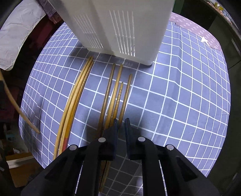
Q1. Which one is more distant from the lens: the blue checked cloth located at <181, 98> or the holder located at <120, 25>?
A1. The blue checked cloth

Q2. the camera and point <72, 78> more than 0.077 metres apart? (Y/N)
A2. Y

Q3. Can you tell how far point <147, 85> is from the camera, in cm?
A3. Roughly 14 centimetres

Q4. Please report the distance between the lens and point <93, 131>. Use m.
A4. Roughly 0.14 metres

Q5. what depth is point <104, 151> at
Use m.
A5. Roughly 0.07 metres

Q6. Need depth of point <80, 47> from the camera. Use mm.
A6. Roughly 172 millimetres

